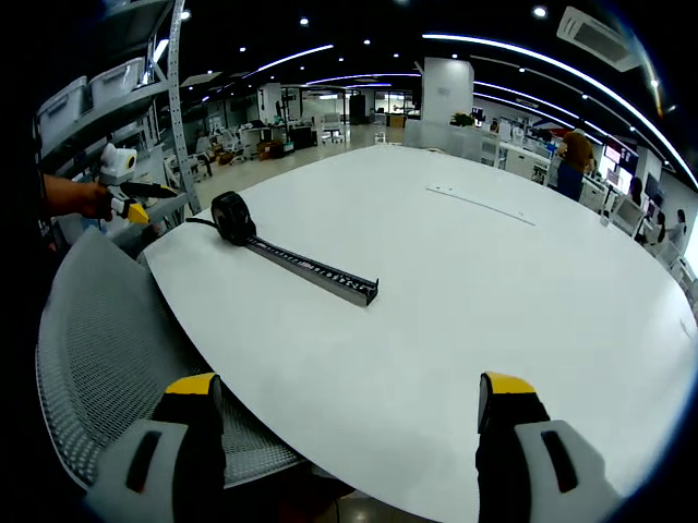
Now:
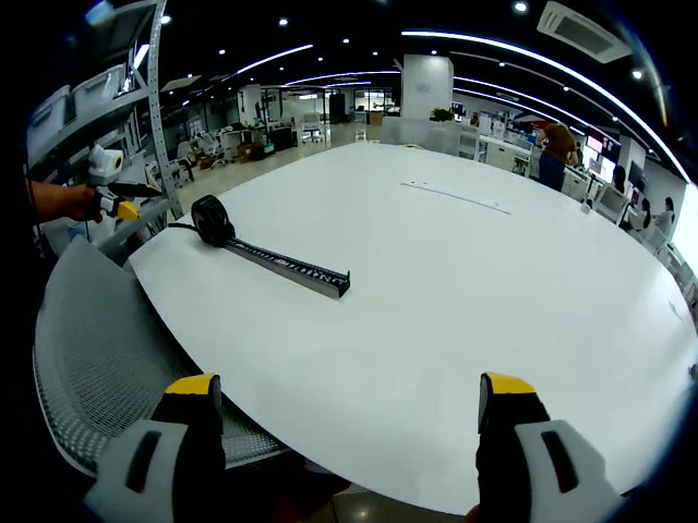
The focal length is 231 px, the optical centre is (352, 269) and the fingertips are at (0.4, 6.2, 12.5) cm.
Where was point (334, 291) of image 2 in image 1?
[361, 299]
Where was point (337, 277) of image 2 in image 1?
[365, 284]
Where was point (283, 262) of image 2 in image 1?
[307, 265]
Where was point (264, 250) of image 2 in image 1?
[287, 251]
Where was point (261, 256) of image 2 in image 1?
[284, 257]
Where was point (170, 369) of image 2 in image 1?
[182, 369]
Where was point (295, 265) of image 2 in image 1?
[320, 269]
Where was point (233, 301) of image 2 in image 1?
[253, 303]
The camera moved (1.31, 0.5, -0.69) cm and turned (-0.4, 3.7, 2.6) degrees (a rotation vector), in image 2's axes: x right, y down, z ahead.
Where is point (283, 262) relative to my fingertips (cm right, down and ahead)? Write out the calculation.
Match in image 1: (307, 265)
Lens distortion: small
Corrected for the turn = (307, 265) rotated by (0.4, -3.7, -2.6) degrees = (291, 266)
Parallax in x = 291 − 283 = 8 px, too small to triangulate
Estimated depth ≈ 30.6 cm
Right of the camera ≈ -9.5 cm
Down from the camera ≈ -1.0 cm
Offset = (right, down, depth) − fingertips = (-9.5, -1.0, 30.6) − (0.4, 6.2, 12.5) = (-9.9, -7.2, 18.1) cm
Between the fingers? no
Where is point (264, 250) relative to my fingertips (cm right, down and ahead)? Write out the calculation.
Match in image 1: (287, 251)
Lens distortion: small
Corrected for the turn = (287, 251) rotated by (0.4, -3.7, -2.6) degrees = (270, 252)
Parallax in x = 270 − 264 = 6 px, too small to triangulate
Estimated depth ≈ 33.1 cm
Right of the camera ≈ -13.3 cm
Down from the camera ≈ -2.9 cm
Offset = (right, down, depth) − fingertips = (-13.3, -2.9, 33.1) − (0.4, 6.2, 12.5) = (-13.7, -9.1, 20.6) cm
Between the fingers? no
